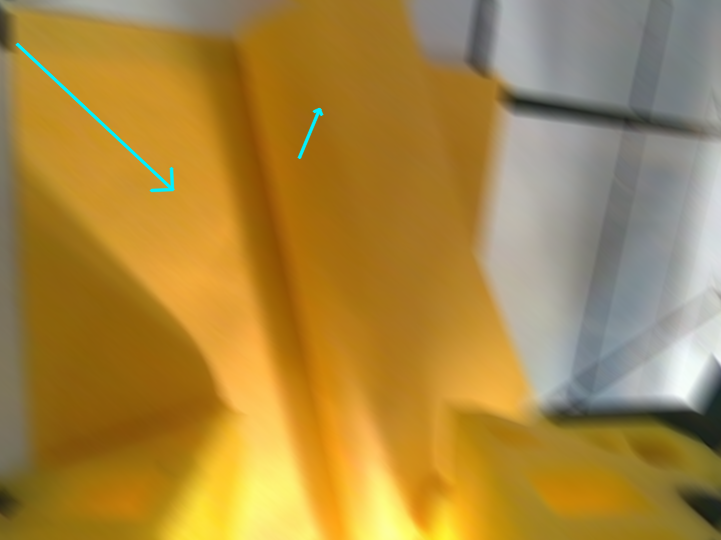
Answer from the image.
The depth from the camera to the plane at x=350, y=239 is 88 mm.
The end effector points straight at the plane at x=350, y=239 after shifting 1 mm right and 31 mm up.
